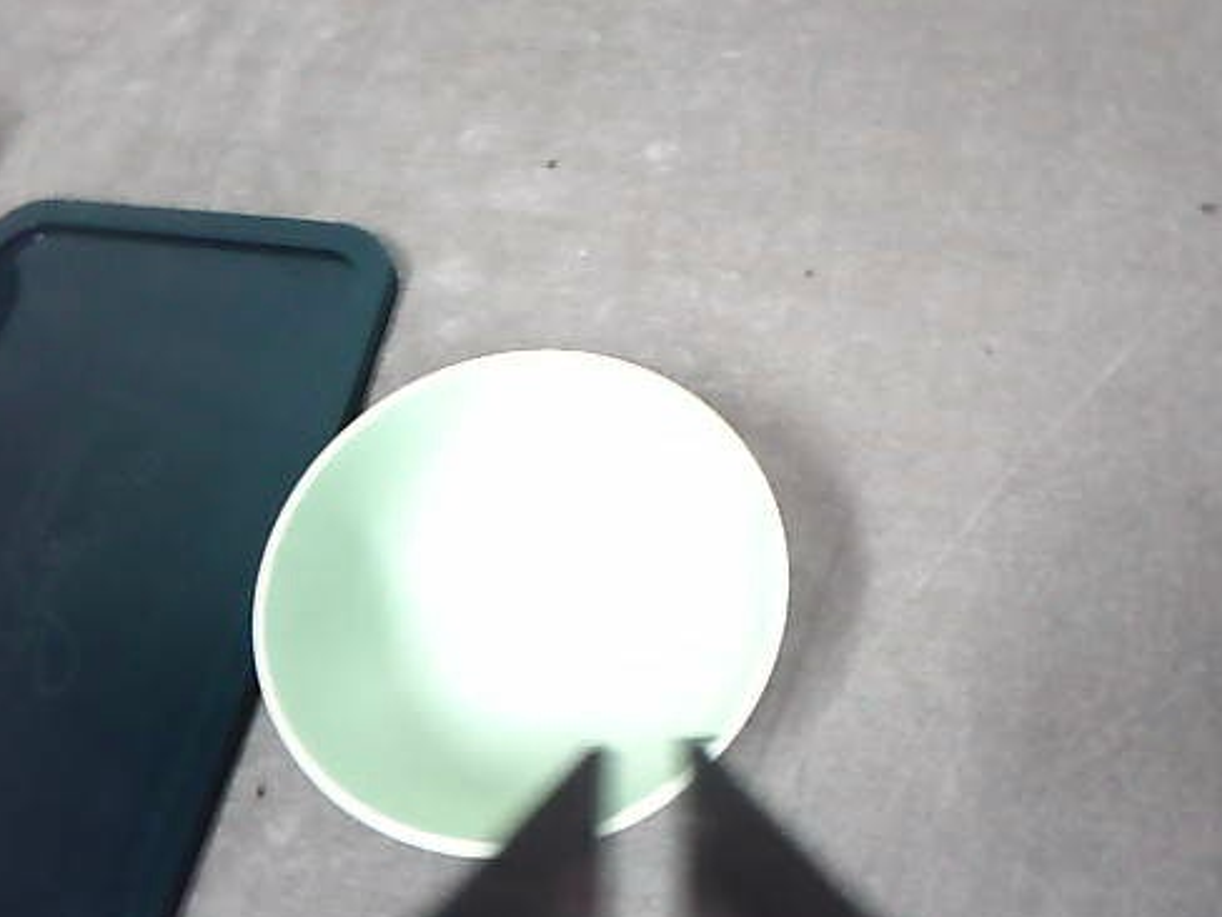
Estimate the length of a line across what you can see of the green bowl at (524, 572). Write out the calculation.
Physical size ≈ 13.6 cm
Edges: (256, 650), (785, 547)
Apparent size = √((785 − 256)² + (650 − 547)²) = 539 px
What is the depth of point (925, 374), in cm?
36.2
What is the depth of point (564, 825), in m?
0.103
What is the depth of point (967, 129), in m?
0.404
